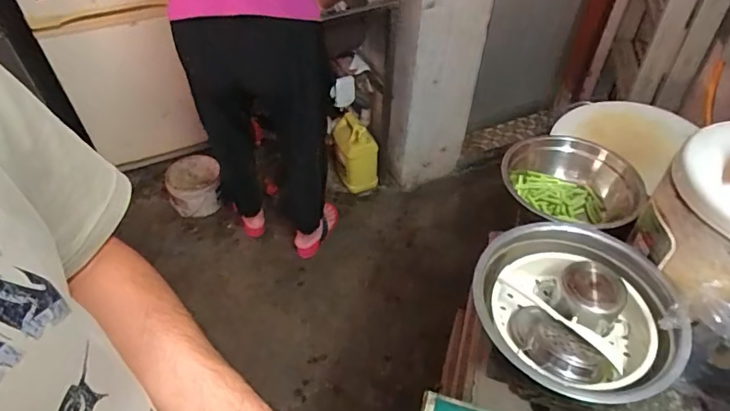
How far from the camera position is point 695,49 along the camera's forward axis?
5.387 ft

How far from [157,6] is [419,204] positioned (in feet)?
3.89

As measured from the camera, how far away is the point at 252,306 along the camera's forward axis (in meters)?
1.70

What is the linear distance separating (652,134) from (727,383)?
0.74m

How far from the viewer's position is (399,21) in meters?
1.59

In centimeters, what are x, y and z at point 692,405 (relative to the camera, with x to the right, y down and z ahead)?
(42.1, 25.7, 61.5)

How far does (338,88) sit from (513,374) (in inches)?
61.29

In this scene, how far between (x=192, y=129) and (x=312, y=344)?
101.7cm

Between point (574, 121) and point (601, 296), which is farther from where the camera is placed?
point (574, 121)

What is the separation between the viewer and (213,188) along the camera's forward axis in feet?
6.69

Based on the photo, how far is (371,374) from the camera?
4.837 ft

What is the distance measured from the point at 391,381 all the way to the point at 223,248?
840 millimetres

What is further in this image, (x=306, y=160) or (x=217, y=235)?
(x=306, y=160)

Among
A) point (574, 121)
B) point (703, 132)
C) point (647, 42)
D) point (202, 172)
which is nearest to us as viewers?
point (703, 132)

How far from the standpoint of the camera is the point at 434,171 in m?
2.08

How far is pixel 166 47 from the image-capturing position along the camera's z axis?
5.738ft

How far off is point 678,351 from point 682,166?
0.23 meters

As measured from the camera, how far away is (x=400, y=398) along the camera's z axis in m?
1.40

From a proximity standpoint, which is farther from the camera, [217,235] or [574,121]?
[217,235]

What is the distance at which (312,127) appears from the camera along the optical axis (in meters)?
2.08

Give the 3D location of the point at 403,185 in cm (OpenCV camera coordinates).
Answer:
(16.7, -8.7, 210.2)

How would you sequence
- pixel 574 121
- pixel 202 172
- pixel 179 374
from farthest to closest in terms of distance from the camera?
pixel 202 172, pixel 574 121, pixel 179 374

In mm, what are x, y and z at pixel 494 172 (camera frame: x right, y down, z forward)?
(538, -136, 1983)
